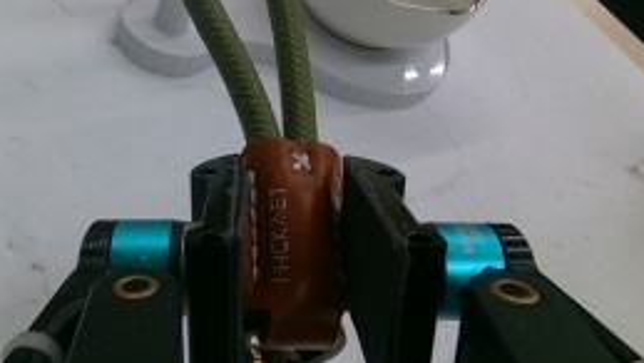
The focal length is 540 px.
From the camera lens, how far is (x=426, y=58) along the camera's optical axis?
400 millimetres

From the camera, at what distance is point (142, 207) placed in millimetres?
245

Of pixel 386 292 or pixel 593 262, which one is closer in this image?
pixel 386 292

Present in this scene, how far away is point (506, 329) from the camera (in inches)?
2.63

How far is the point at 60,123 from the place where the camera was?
24.9cm

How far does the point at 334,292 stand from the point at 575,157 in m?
0.391

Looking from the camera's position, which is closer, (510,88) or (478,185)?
(478,185)

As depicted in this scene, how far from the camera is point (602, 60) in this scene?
561mm

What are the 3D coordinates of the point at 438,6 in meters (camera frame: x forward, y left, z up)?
(0.378, -0.077, 0.119)

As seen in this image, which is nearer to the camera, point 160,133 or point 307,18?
point 160,133

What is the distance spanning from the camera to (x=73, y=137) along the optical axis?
0.814 feet

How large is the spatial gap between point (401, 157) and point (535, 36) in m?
0.264

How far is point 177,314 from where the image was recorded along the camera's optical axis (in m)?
0.063

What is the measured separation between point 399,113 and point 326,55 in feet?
0.208

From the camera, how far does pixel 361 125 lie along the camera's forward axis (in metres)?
0.349

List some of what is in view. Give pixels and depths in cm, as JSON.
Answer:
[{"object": "brown leather tag", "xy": [287, 239], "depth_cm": 9.5}]

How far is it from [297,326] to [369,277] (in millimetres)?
17

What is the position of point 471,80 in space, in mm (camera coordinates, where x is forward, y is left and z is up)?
(436, -112, 78)
